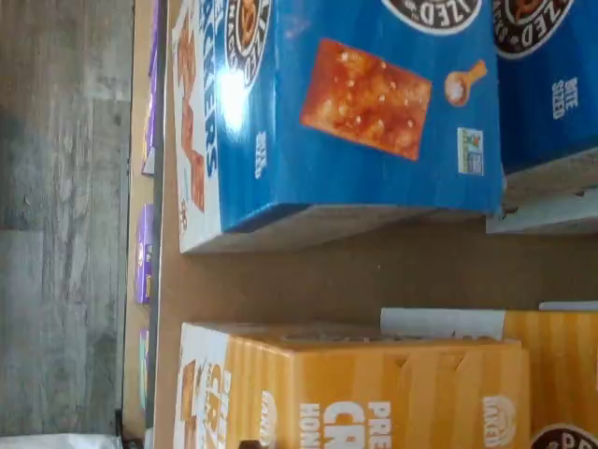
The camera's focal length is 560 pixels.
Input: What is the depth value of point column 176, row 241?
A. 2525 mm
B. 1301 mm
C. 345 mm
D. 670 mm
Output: C.
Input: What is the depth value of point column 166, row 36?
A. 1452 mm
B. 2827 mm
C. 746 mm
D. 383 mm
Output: D.
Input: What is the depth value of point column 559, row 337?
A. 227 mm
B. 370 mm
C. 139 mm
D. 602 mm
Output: A.
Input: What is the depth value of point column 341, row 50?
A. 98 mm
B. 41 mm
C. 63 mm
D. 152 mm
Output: D.
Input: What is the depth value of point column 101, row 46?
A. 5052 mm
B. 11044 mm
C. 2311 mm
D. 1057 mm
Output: D.
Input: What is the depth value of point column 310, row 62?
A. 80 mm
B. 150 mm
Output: B.
